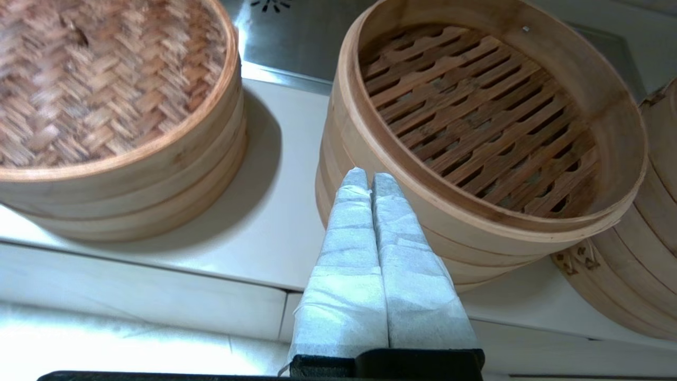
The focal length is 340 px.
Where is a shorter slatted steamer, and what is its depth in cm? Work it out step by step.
Location: (423, 186)
Endpoints: (336, 70), (626, 209)
Apparent size = √((626 − 336)² + (209 − 70)²) = 322 px
Real size ≈ 23.9 cm
Depth = focal length × real size ÷ apparent size = 340 × 23.9 ÷ 322 = 25.2 cm
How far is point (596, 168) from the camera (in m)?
0.309
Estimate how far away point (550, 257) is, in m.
0.440
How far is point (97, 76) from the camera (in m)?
0.288
